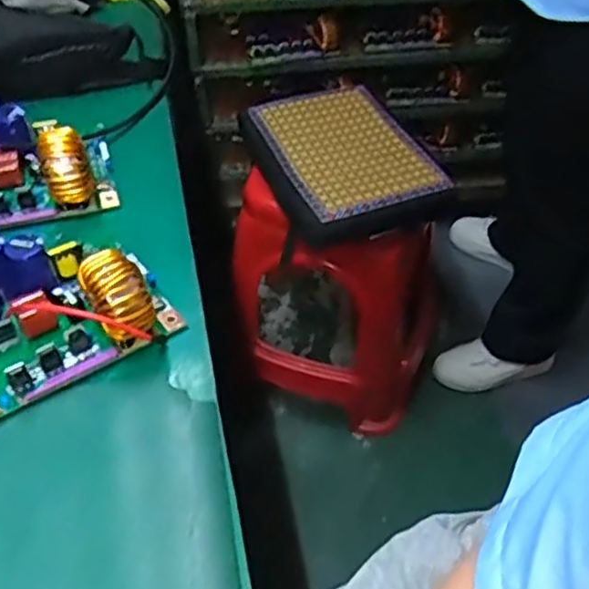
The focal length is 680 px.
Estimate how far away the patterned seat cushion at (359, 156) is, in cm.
108.2
